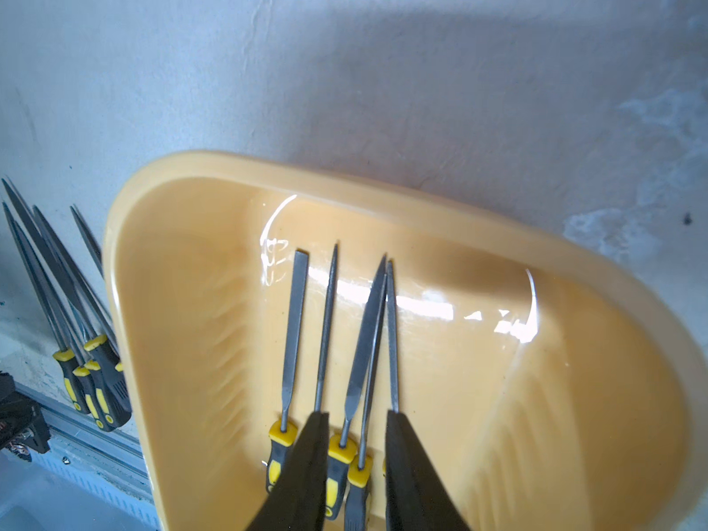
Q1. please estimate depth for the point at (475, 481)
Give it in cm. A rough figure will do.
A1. It's roughly 16 centimeters from the lens.

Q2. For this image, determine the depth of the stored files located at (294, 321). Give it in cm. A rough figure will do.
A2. Around 16 centimeters.

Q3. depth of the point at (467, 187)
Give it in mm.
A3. It's about 116 millimeters away.

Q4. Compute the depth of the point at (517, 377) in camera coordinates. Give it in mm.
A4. Depth: 132 millimeters.

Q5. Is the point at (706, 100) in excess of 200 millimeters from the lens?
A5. Nope

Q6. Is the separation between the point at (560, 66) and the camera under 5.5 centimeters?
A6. Nope

